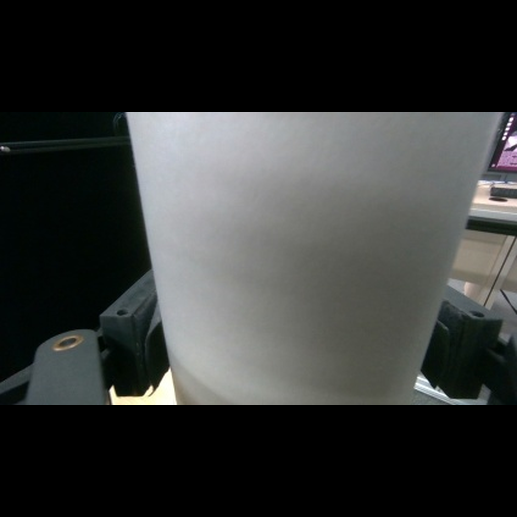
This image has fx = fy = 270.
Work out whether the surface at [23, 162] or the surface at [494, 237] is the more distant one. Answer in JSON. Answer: {"result": "surface at [494, 237]"}
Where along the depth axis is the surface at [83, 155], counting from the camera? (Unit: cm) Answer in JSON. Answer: {"result_cm": 103.5}
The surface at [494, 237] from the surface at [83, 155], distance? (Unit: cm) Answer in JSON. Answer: {"result_cm": 182.3}
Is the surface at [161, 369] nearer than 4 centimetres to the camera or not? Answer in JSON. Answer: {"result": false}
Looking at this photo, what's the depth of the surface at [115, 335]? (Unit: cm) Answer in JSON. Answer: {"result_cm": 6.7}
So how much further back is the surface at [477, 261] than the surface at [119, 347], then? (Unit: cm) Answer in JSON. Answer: {"result_cm": 124.0}
